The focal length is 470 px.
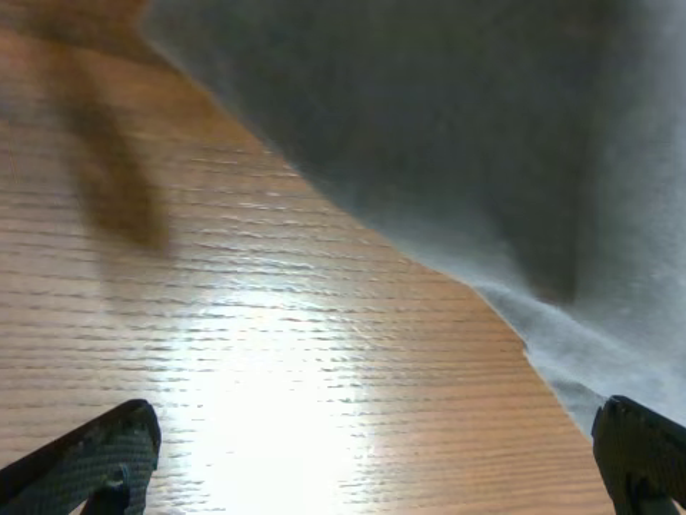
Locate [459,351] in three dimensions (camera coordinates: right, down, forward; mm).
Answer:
(41, 33, 159)

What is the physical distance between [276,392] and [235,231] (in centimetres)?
5.5

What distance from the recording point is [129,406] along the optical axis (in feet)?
0.291

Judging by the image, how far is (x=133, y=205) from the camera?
0.124 meters

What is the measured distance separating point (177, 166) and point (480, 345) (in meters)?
0.112

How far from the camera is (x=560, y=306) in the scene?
15.9 centimetres

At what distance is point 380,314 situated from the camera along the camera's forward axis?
0.487 feet

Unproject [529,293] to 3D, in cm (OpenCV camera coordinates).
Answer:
(6.4, 1.3, 15.6)

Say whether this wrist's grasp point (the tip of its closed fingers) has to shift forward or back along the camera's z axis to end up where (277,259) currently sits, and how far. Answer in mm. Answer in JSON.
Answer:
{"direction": "forward", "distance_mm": 41}

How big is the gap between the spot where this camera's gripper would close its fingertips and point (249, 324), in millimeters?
59

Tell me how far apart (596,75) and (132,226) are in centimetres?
14.1

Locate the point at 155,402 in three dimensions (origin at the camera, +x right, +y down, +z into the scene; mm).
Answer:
(-56, 44, 143)

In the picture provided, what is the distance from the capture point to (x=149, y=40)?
11.2 centimetres

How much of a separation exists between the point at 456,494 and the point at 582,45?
0.550 feet

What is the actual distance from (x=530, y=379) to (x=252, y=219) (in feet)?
0.389

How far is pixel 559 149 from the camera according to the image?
0.142 m

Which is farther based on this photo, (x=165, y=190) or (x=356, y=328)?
(x=356, y=328)

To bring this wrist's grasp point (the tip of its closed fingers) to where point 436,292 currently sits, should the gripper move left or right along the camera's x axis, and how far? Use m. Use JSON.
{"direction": "right", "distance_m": 0.024}

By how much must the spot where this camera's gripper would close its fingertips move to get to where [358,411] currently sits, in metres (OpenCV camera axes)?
(-0.001, 0.019, 0.064)

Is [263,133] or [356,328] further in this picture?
[356,328]

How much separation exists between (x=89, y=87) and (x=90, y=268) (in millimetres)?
45

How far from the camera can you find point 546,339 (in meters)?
0.164

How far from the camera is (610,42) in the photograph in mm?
133

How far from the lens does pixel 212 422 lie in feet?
0.489
